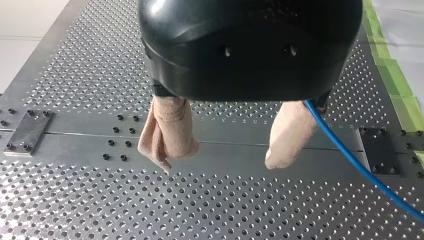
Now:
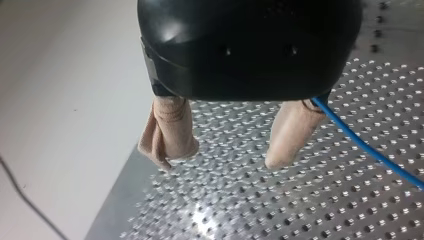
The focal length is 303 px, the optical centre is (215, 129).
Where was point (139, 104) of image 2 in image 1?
out of view
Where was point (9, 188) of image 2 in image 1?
out of view
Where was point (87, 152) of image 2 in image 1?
out of view
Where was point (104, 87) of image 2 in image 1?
out of view
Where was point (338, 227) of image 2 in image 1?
out of view
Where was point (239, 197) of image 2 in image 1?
out of view
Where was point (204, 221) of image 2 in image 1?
out of view
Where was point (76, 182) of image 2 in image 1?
out of view
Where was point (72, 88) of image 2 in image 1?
out of view
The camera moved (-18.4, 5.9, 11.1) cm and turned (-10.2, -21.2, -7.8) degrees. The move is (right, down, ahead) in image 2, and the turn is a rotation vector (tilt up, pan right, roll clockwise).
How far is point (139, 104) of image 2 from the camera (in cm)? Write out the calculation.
Match in image 1: out of view, so can't triangulate
Depth ~ 50.2 cm
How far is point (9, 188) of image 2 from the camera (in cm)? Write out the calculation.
Match in image 1: out of view, so can't triangulate
Depth ~ 47.4 cm
